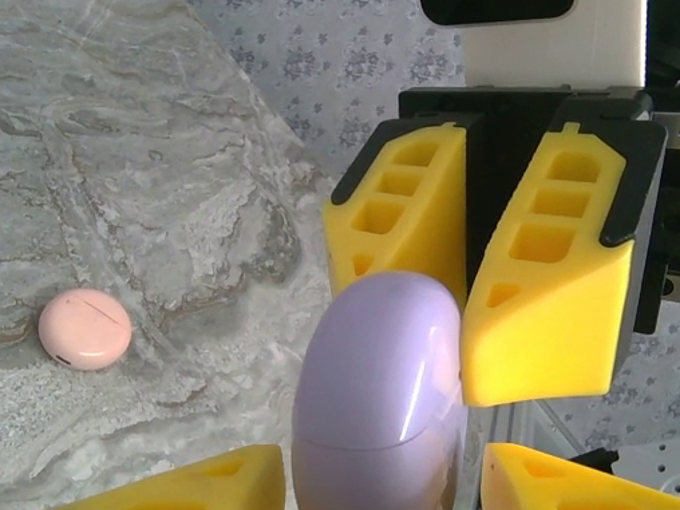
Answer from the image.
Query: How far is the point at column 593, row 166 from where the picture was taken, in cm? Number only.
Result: 11.0
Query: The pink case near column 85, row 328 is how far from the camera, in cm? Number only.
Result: 30.5
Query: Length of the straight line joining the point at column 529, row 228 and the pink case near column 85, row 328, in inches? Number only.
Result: 10.9
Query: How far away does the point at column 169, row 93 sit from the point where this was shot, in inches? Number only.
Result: 20.5
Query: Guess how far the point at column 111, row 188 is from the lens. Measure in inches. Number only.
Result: 15.9
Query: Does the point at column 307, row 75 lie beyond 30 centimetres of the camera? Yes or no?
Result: Yes
